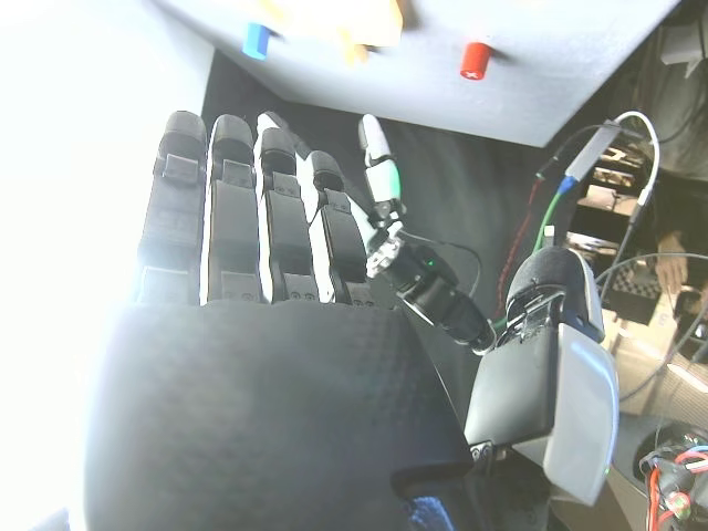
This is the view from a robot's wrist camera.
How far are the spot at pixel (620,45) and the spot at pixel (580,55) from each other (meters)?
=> around 0.043 m
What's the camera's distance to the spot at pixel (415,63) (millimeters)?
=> around 491 mm
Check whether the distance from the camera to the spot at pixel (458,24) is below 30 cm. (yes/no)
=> no
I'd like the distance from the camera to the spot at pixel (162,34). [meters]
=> around 0.462 m
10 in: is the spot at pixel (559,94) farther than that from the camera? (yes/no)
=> yes
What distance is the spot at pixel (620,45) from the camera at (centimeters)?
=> around 34.9 cm
